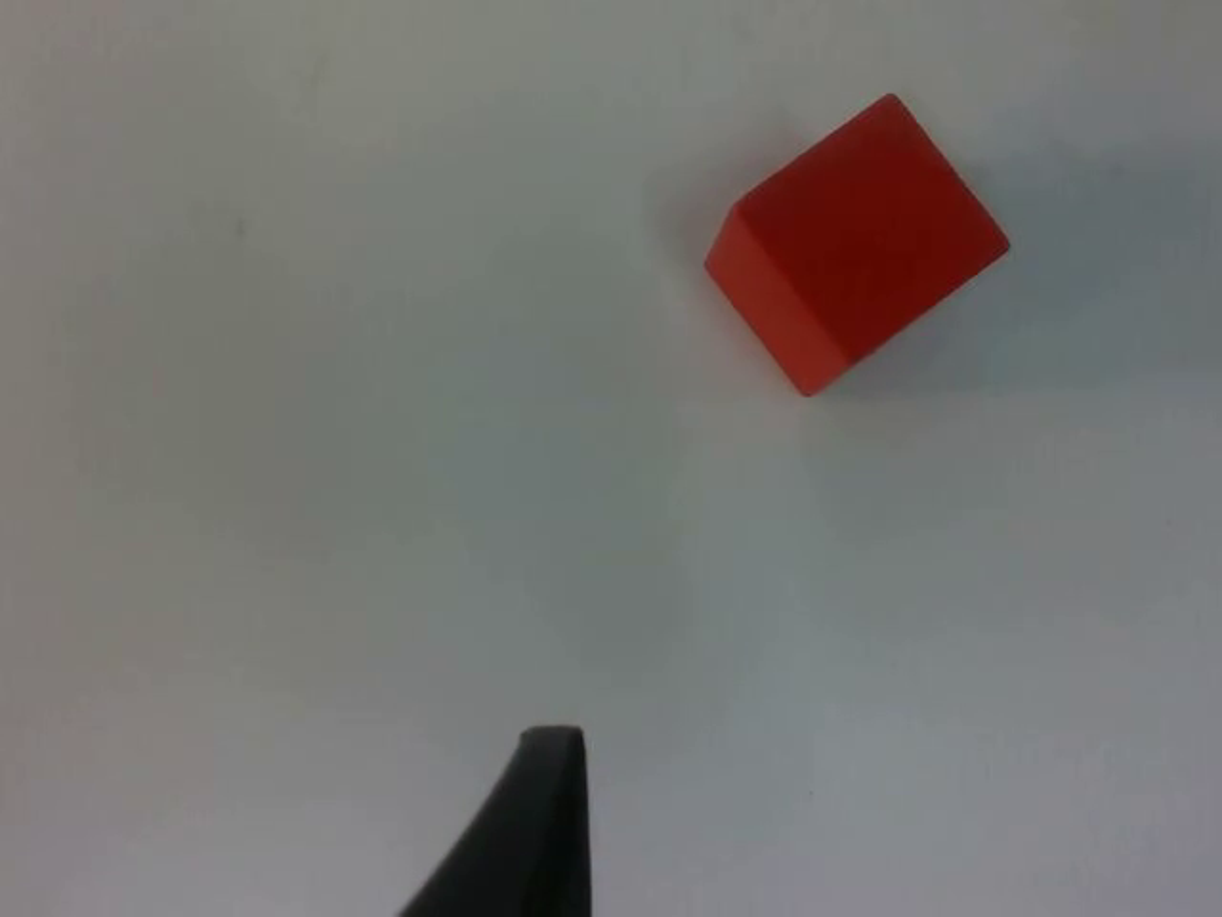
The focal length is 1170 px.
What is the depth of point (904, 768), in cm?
31.3
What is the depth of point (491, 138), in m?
0.329
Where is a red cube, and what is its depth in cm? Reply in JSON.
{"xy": [854, 241], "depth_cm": 28.2}
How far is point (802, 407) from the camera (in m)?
0.325
